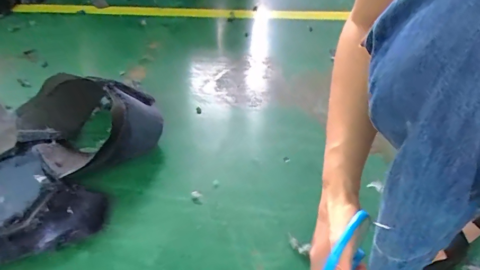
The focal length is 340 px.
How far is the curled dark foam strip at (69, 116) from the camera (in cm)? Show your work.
Opposite edges: (16, 124), (162, 124)
True size ≈ 25.9 cm
Apparent size = 162 − 16 = 146 px
Depth = focal length × true size / apparent size = 340 × 25.9 / 146 = 60.3 cm
